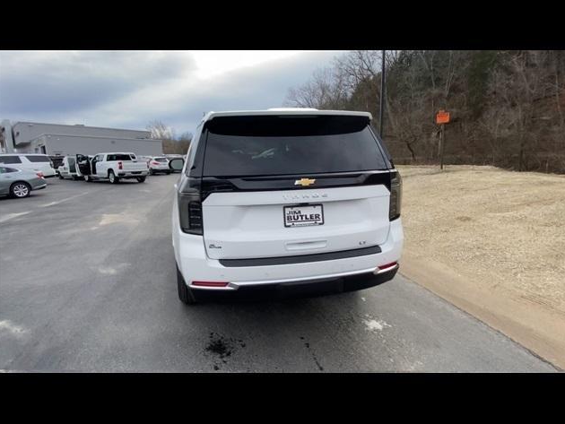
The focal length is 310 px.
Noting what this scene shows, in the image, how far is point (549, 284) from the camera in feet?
12.0

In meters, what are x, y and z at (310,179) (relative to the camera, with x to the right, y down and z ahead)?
(0.22, -0.26, 2.44)

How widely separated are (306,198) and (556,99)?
3196cm

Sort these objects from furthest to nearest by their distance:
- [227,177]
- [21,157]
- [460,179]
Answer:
[21,157], [460,179], [227,177]

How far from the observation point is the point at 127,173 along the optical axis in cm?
1920

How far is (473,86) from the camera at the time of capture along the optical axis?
114 ft

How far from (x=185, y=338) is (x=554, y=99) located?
33110mm

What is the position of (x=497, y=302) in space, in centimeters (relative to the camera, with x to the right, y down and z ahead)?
(237, 100, 339)

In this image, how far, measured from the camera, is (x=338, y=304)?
3472mm

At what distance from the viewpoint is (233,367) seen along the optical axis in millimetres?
2442

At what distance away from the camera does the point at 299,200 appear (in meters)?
2.41

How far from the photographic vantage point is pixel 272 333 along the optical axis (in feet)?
9.60

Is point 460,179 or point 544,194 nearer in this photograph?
point 544,194

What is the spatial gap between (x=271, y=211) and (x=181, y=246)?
77 cm

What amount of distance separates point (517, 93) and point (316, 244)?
32835 mm

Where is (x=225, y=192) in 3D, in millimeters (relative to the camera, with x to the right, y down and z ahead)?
(-432, -150, 2323)

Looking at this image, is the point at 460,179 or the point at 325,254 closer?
the point at 325,254

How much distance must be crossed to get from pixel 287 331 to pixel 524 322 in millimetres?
2305

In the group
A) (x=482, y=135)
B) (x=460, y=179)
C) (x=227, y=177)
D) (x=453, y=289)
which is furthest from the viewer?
(x=482, y=135)

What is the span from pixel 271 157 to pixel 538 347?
2784 mm

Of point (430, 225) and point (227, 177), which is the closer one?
point (227, 177)

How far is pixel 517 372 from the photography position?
92.6 inches

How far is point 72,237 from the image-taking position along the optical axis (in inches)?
264
